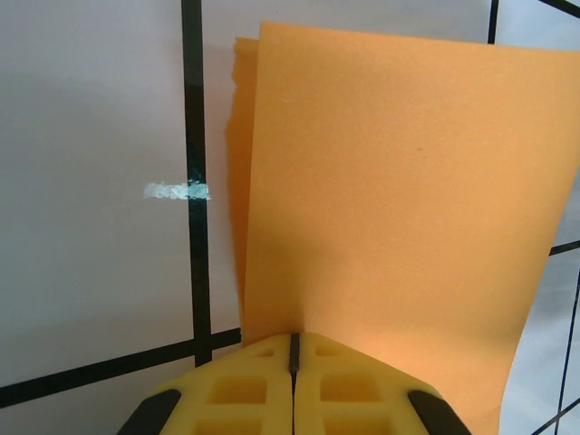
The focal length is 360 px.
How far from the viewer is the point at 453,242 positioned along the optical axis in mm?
112

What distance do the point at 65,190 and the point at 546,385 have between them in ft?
0.76

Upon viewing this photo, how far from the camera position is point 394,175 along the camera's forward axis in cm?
9.4

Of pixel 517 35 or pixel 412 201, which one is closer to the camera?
pixel 412 201

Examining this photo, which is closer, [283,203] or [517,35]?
[283,203]

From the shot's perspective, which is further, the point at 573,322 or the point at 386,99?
the point at 573,322

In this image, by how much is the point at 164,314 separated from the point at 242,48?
0.192 feet

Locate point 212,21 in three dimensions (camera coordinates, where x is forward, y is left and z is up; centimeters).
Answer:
(7.1, 1.5, 4.0)

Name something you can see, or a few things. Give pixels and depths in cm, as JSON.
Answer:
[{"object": "sheet", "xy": [390, 200], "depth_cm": 9.6}]

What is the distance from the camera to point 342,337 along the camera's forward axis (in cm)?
10.1

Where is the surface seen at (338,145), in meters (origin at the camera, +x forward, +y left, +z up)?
(0.084, -0.012, 0.017)

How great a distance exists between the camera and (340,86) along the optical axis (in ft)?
0.26

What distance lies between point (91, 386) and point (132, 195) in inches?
1.53

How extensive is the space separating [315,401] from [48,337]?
0.164 ft

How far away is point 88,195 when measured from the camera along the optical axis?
0.07 metres

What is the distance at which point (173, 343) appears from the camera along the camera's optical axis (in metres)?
0.08

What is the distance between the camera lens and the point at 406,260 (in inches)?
4.12

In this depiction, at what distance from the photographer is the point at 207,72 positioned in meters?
0.07
